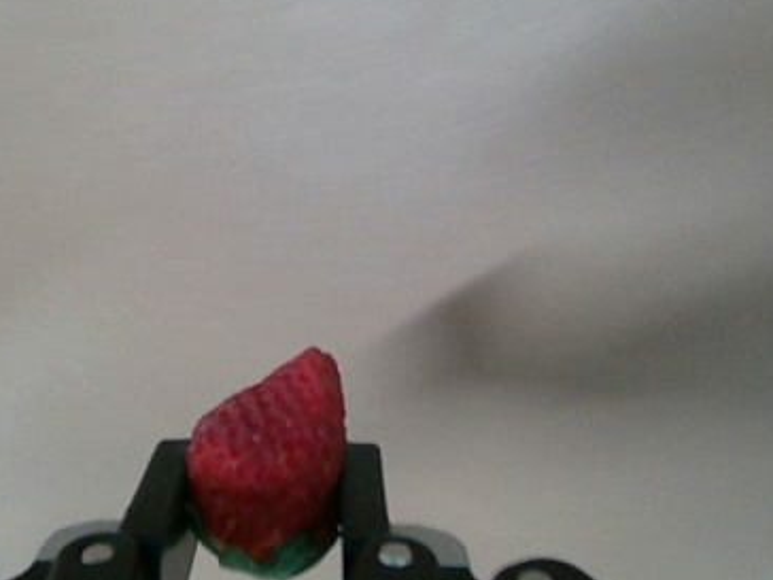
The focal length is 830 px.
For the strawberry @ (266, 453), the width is 27 millimeters.
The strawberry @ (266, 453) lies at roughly 138 millimeters from the camera.
